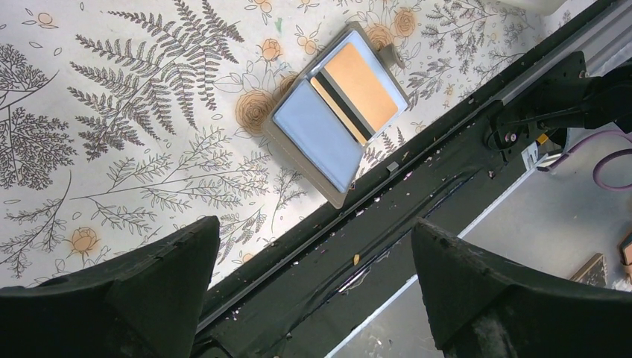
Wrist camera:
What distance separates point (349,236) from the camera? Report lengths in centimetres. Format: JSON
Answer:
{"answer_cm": 35.3}
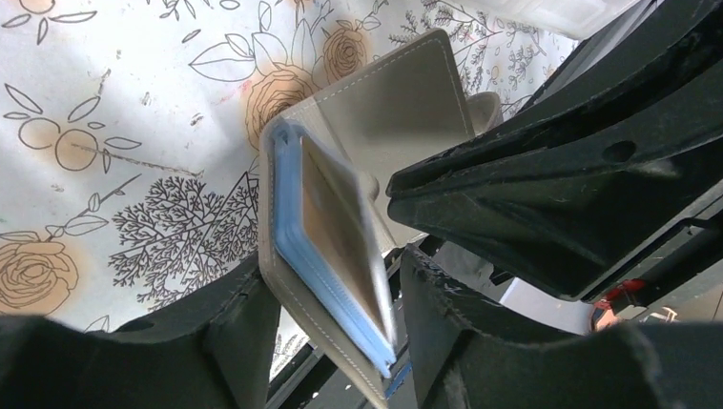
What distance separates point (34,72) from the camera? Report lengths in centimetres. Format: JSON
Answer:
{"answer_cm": 10.8}
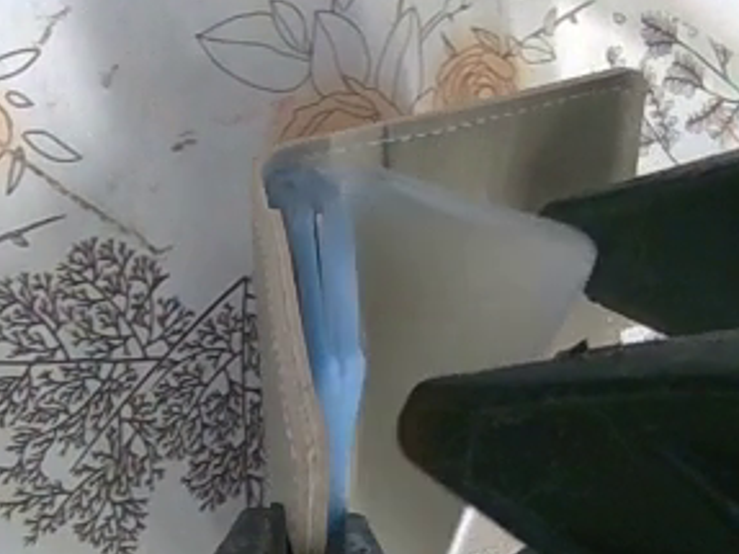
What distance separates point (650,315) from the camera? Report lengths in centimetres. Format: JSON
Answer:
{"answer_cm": 20.6}
